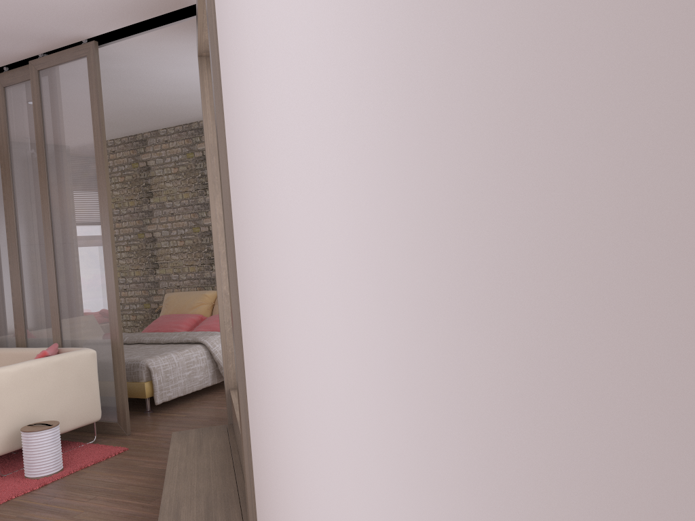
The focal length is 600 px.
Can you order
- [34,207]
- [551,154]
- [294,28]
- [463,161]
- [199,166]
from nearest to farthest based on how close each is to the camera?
[551,154]
[463,161]
[294,28]
[34,207]
[199,166]

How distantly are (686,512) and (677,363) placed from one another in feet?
0.15

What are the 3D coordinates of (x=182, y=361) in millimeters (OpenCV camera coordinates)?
(-1607, 984, 5877)

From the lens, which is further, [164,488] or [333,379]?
[164,488]

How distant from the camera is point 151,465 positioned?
4120 millimetres

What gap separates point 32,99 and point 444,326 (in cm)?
578

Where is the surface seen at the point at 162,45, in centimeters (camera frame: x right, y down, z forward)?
(-159, -184, 516)

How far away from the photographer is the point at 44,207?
5214mm

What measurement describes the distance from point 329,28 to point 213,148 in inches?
146

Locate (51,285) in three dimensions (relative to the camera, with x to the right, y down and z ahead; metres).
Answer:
(-2.57, 0.22, 5.23)

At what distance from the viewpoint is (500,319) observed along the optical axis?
0.93 feet

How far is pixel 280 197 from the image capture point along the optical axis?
96cm

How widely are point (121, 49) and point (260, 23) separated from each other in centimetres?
471

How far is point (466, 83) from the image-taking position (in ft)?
0.97

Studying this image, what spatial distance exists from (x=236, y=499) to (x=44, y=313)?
3.42m

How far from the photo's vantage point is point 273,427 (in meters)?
1.37

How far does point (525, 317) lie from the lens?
0.85 ft

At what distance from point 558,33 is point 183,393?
6.00 meters

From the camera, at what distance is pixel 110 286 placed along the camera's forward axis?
16.1 feet

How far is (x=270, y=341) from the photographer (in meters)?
1.29

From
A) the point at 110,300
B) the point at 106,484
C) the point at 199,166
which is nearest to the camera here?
the point at 106,484

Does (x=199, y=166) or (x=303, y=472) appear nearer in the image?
(x=303, y=472)

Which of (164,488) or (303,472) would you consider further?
(164,488)
